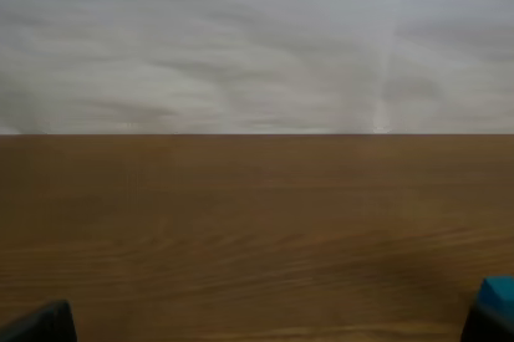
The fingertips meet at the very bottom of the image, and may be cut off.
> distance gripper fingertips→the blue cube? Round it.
30 cm
